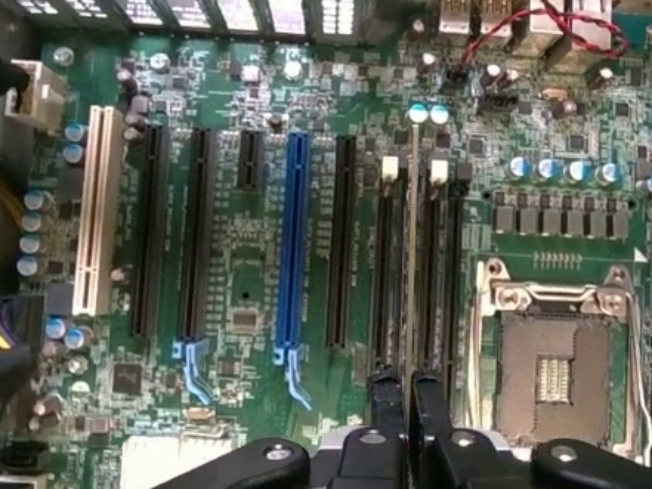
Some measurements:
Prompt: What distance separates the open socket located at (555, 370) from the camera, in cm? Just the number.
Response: 24.8

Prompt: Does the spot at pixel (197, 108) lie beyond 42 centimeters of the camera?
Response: no

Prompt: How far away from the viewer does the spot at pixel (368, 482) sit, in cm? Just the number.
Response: 9.4

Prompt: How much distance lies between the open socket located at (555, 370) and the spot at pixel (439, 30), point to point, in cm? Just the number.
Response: 15.4

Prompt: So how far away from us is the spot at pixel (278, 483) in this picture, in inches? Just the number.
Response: 3.9

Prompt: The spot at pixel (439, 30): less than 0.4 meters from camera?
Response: yes

